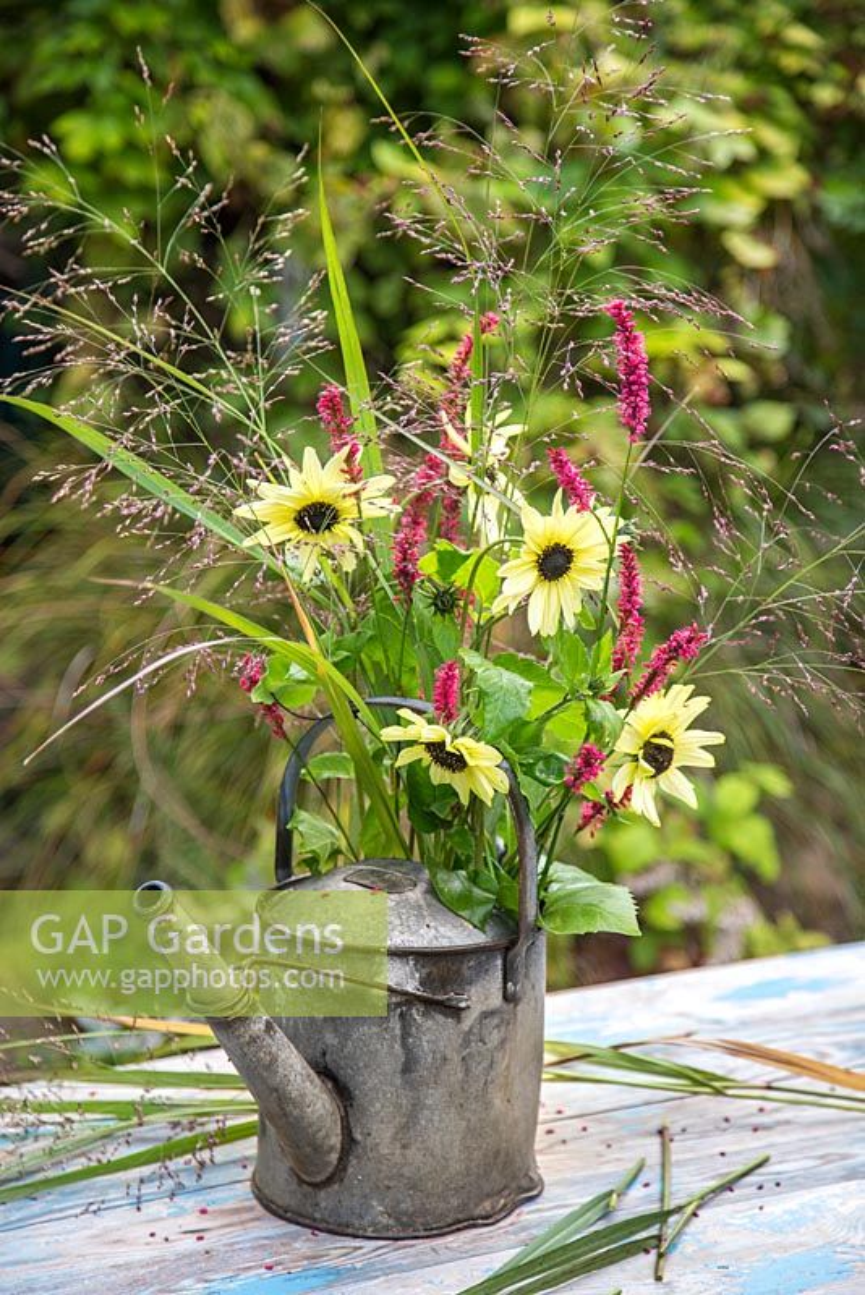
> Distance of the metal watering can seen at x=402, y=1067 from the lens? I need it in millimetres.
1379 mm.
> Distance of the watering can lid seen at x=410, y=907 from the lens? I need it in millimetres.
1382 mm.
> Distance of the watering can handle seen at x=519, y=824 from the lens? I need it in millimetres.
1360 mm.
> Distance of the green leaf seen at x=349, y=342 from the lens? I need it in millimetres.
1445 mm.
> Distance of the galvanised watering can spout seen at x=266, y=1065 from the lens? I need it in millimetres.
1326 mm.
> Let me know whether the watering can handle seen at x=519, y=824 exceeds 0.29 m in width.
Nope.
